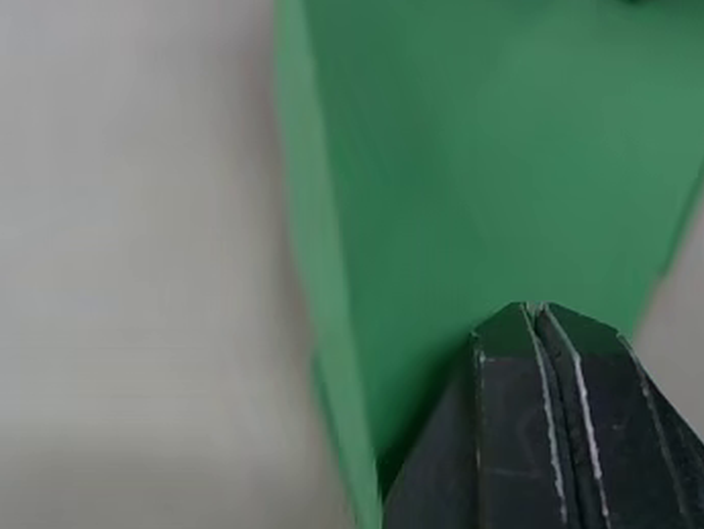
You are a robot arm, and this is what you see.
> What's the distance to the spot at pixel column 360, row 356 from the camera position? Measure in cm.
roughly 9.5 cm
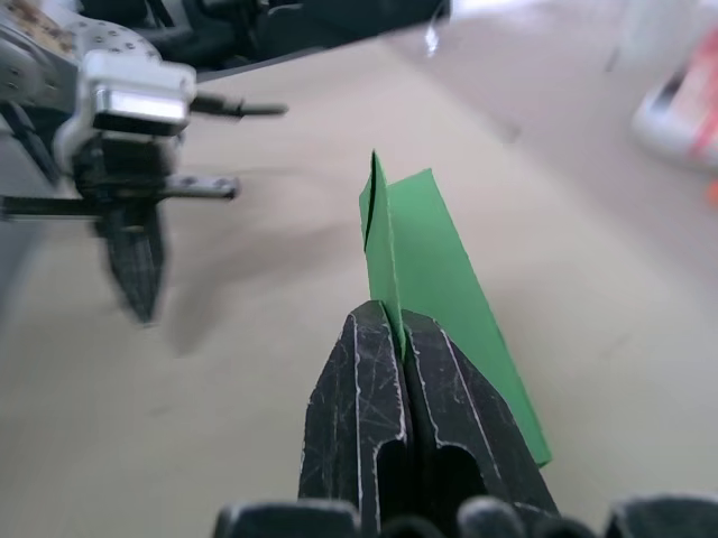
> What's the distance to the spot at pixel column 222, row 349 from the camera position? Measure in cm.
roughly 23.6 cm
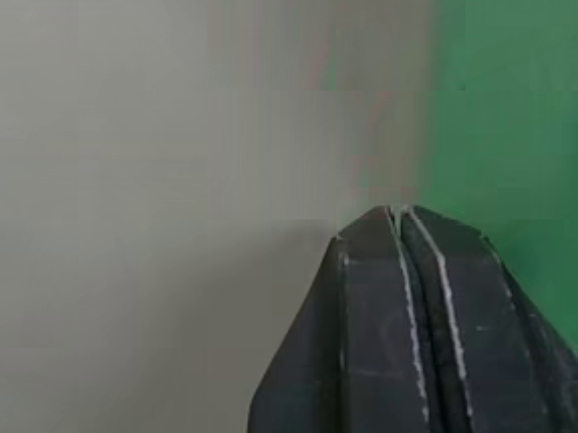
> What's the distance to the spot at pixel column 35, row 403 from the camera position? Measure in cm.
roughly 10.4 cm
